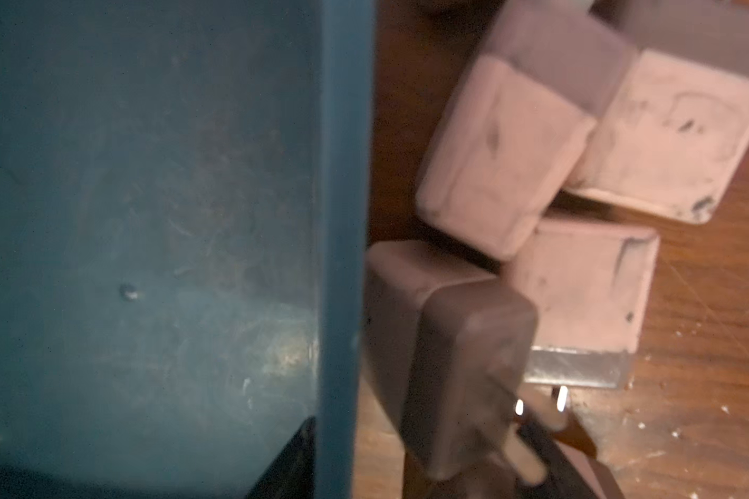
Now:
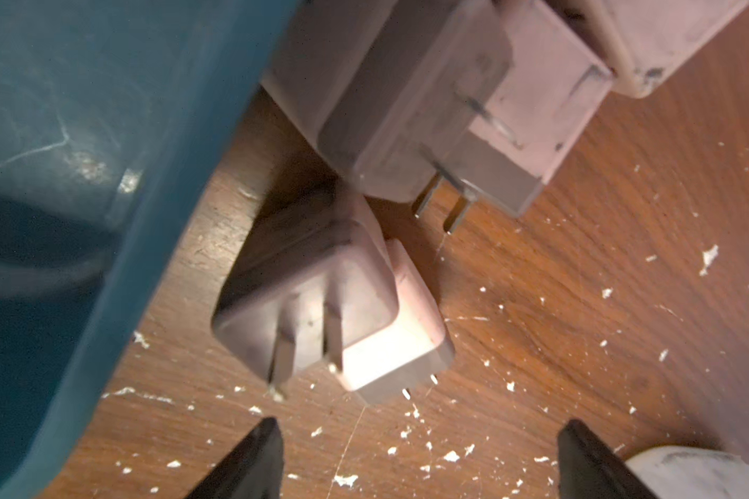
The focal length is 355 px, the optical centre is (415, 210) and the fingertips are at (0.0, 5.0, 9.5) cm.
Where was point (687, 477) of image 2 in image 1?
out of view
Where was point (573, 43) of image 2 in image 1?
[594, 234]
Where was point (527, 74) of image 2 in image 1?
[563, 279]
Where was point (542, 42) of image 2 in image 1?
[563, 252]
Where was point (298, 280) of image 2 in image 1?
out of view
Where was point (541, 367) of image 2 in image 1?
out of view
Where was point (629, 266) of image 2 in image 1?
out of view
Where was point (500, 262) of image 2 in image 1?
[646, 394]
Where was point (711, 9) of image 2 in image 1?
[730, 125]
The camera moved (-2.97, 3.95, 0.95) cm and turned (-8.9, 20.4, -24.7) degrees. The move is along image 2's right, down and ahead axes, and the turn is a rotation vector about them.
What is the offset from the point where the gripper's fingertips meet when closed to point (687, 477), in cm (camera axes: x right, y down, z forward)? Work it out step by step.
Match in image 1: out of view, so can't triangulate
Estimated depth ≈ 23.2 cm
Right of the camera ≈ 17.9 cm
Down from the camera ≈ 16.3 cm
Offset = (right, down, depth) - fingertips = (17.9, 16.3, 23.2) - (0.0, 5.0, 9.5) = (17.9, 11.3, 13.7) cm
If I closed now, would that point be between the fingertips? no
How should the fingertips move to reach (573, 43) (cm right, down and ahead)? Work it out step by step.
Match in image 1: (594, 234)
Lens distortion: small
Without the rotation = (594, 234) rotated by (8.9, -20.4, 24.7) degrees = (445, 220)
Shift in y = 220 - 43 = 177 px
Pixels from centre = 220 - 210 = 10 px
Depth = (focal length * move down - pixels from centre * move ahead) / shift = (355 * 3.95 - 10 * 0.95) / 177 = (1402.25 - 9.5) / 177 = 1392.75 / 177 = 7.9 cm
Right of the camera ≈ 3.5 cm
Down from the camera ≈ -3.5 cm
Offset = (right, down, depth) - fingertips = (3.5, -3.5, 7.9) - (0.0, 5.0, 9.5) = (3.5, -8.5, -1.6) cm
If I closed now, would that point be between the fingertips? no
